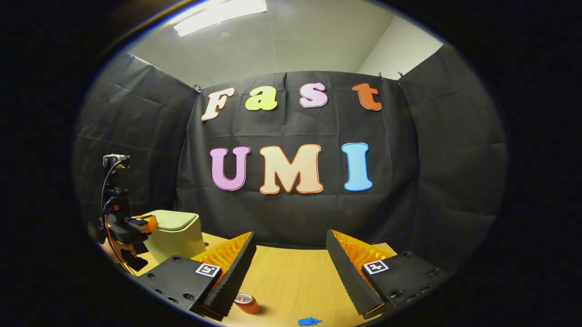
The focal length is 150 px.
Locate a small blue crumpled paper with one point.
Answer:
[309,321]

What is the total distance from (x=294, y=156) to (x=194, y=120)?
94.1 centimetres

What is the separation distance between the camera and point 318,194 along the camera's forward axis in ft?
2.56

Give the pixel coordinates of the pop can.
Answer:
(247,303)

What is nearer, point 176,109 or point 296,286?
point 296,286

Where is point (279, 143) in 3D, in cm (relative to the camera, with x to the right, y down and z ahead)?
(-3.8, -23.0, 85.3)

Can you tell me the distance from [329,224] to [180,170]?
113.9 centimetres

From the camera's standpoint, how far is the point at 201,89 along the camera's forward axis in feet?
3.56

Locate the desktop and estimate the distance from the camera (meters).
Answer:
[291, 277], 0.472 meters

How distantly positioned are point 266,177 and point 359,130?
2.076 ft

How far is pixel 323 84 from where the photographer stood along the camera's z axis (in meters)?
0.84

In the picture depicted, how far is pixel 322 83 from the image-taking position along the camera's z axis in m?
0.84

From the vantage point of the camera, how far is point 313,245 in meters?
0.77

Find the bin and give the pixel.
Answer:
[175, 236]

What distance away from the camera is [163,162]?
814 mm

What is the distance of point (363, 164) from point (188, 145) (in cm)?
124.0

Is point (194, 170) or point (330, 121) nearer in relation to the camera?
point (330, 121)

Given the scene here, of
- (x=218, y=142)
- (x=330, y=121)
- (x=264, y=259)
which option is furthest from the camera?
(x=218, y=142)

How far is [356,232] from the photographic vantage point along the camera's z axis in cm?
72.5

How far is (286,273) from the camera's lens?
501 mm

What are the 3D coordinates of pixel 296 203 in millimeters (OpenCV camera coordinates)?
(58, 155, 800)
